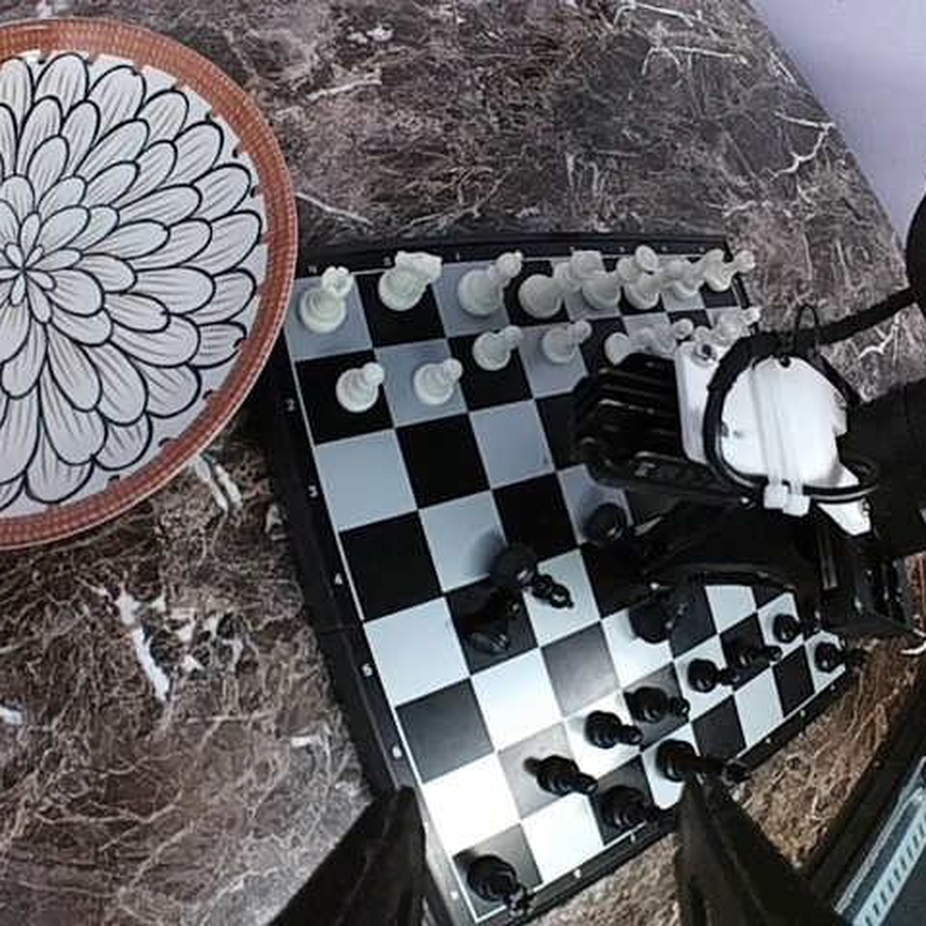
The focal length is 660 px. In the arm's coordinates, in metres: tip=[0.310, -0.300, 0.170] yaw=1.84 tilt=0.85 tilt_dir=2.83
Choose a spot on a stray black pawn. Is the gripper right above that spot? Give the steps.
Stray black pawn: pixel (610, 732)
Spot straight below the gripper: (319, 712)
Gap right in the picture ≈ 0.110 m
Gap up in the picture ≈ -0.010 m
Picture right, in the arm's axes = (cos(yaw), sin(yaw)) = (cos(1.84), sin(1.84)) = (-0.266, 0.964)
Picture up, in the arm's axes = (-sin(yaw), cos(yaw)) = (-0.964, -0.266)
Move = gap right × picture right + gap up × picture up = 0.110 × (-0.266, 0.964) + (-0.010) × (-0.964, -0.266) = (-0.020, 0.109) m
Target = tip + move = (0.310, -0.300) + (-0.020, 0.109) = (0.290, -0.191) m
Distance to move = √((-0.020)² + 0.109²) = 0.111 m
Lined up (within 0.02 m)? 0.111 ≥ 0.02, so no
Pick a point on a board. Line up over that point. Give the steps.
Board: pixel (404, 492)
Spot straight below the gripper: (319, 712)
Gap right in the picture ≈ 0.025 m
Gap up in the picture ≈ 0.081 m
Picture right, in the arm's axes = (cos(yaw), sin(yaw)) = (cos(1.84), sin(1.84)) = (-0.266, 0.964)
Picture up, in the arm's axes = (-sin(yaw), cos(yaw)) = (-0.964, -0.266)
Move = gap right × picture right + gap up × picture up = 0.025 × (-0.266, 0.964) + 0.081 × (-0.964, -0.266) = (-0.085, 0.003) m
Target = tip + move = (0.310, -0.300) + (-0.085, 0.003) = (0.225, -0.297) m
Distance to move = √((-0.085)² + 0.003²) = 0.085 m
Lined up to begin with (within 0.02 m)? 0.085 ≥ 0.02, so no
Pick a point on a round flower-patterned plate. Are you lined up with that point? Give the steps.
Round flower-patterned plate: pixel (116, 240)
Spot straight below the gripper: (319, 712)
Gap right in the picture ≈ -0.096 m
Gap up in the picture ≈ 0.166 m
Picture right, in the arm's axes = (cos(yaw), sin(yaw)) = (cos(1.84), sin(1.84)) = (-0.266, 0.964)
Picture up, in the arm's axes = (-sin(yaw), cos(yaw)) = (-0.964, -0.266)
Move = gap right × picture right + gap up × picture up = -0.096 × (-0.266, 0.964) + 0.166 × (-0.964, -0.266) = (-0.134, -0.137) m
Target = tip + move = (0.310, -0.300) + (-0.134, -0.137) = (0.176, -0.437) m
Distance to move = √((-0.134)² + (-0.137)²) = 0.192 m
Lined up (within 0.02 m)? 0.192 ≥ 0.02, so no
